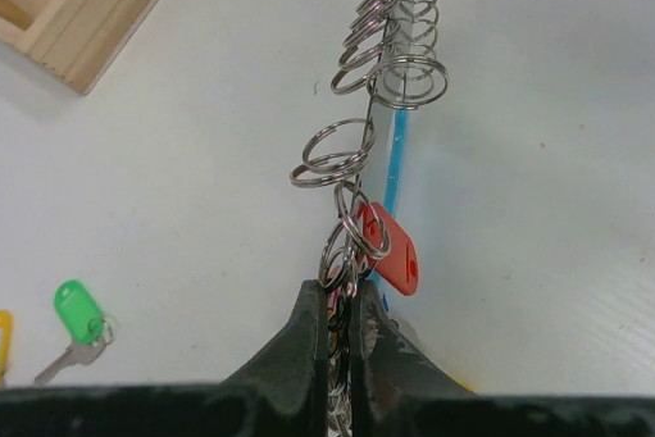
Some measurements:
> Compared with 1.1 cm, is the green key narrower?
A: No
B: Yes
A
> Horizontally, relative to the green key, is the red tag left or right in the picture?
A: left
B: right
B
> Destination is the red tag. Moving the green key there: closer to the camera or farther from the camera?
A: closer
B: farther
A
